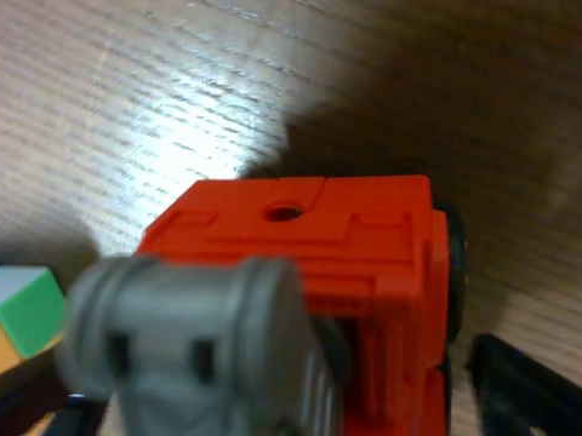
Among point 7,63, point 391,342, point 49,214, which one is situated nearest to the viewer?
point 391,342

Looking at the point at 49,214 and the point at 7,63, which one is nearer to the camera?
the point at 7,63

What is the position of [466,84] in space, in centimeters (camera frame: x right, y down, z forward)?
(3.8, -2.9, 8.5)

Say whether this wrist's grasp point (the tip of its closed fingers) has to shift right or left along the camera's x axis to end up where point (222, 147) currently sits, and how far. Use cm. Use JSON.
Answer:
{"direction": "left", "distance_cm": 1.9}

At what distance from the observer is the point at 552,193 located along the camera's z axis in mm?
91

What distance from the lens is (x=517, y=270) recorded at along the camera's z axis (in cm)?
10.2

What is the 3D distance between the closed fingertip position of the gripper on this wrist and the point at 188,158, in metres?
0.061

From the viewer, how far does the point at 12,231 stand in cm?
14.5

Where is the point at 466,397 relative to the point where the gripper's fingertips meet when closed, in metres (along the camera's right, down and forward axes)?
(0.057, 0.024, 0.033)

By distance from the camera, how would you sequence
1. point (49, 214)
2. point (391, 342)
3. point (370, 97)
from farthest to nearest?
point (49, 214)
point (370, 97)
point (391, 342)

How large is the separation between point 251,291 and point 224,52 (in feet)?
0.224

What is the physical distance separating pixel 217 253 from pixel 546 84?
0.249 ft

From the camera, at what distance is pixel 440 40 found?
8.3 cm

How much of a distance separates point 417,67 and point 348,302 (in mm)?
57

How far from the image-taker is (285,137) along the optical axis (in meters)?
0.102

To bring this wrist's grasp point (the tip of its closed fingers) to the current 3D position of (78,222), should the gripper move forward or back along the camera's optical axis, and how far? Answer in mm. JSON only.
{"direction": "forward", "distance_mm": 39}

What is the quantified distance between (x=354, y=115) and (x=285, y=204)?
0.103 feet

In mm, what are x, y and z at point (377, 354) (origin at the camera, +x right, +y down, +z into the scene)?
(14, 21, 62)

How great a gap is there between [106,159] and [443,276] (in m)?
0.101

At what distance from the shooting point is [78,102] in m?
0.112

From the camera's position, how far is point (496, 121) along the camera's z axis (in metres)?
0.087

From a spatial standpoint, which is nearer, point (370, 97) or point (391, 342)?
point (391, 342)

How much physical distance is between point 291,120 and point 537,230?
0.219 feet

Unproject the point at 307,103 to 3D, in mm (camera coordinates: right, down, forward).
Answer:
(4, -28, 96)

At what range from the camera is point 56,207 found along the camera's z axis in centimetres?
13.3

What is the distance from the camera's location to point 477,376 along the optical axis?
0.299ft

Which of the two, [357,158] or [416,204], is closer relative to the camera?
[416,204]
